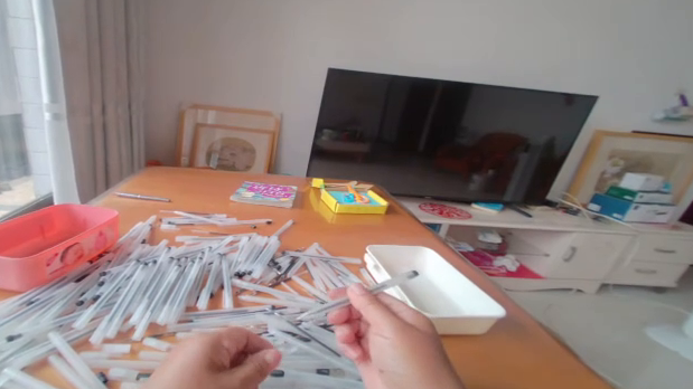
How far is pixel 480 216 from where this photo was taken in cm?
198.1

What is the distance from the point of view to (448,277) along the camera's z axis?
614mm

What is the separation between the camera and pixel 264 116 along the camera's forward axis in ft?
5.57

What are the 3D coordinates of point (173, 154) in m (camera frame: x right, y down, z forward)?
(-0.942, -0.289, 1.796)

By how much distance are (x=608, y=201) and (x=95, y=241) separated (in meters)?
2.72

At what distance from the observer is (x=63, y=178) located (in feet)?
3.42

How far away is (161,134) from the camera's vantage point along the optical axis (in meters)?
1.67

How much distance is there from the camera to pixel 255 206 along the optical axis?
907 millimetres

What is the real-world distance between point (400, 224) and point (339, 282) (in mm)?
401

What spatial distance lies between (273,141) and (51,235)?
133.1 cm

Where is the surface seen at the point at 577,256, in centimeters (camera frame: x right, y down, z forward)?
(119.7, 44.2, 222.3)

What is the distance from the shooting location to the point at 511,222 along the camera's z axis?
2025 mm

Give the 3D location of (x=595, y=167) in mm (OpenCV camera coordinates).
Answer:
(1467, -224, 2515)

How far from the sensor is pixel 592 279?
236.1cm

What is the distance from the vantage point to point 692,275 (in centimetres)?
279.2
